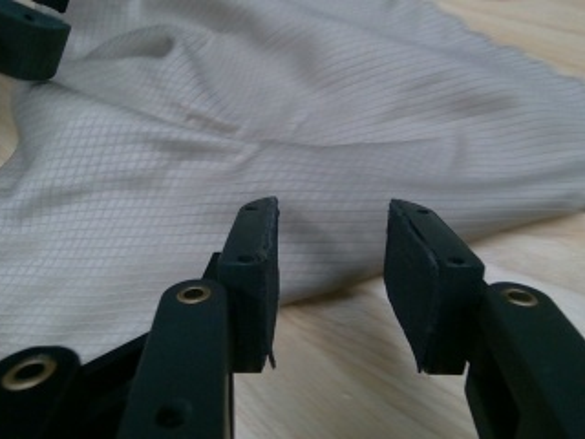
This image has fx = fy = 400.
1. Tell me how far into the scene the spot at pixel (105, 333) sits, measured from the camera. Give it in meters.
Close to 0.113 m.
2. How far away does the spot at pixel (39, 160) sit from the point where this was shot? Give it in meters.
0.148 m.
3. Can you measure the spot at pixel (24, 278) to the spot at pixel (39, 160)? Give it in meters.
I get 0.044 m.
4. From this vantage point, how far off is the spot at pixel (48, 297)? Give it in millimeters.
I'd say 136 mm.
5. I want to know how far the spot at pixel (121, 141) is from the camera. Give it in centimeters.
Depth: 13.4 cm.
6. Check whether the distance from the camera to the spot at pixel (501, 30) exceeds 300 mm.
no
